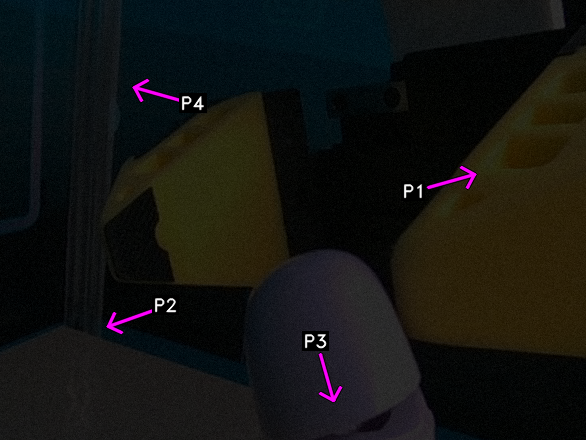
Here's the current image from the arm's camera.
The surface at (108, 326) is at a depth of 0.94 meters.
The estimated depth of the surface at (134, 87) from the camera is 0.86 meters.
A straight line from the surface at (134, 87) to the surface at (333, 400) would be 0.84 meters long.
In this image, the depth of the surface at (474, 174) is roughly 0.09 meters.
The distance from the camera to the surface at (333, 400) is 0.07 meters.
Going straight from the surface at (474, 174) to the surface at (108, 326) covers 0.91 meters.
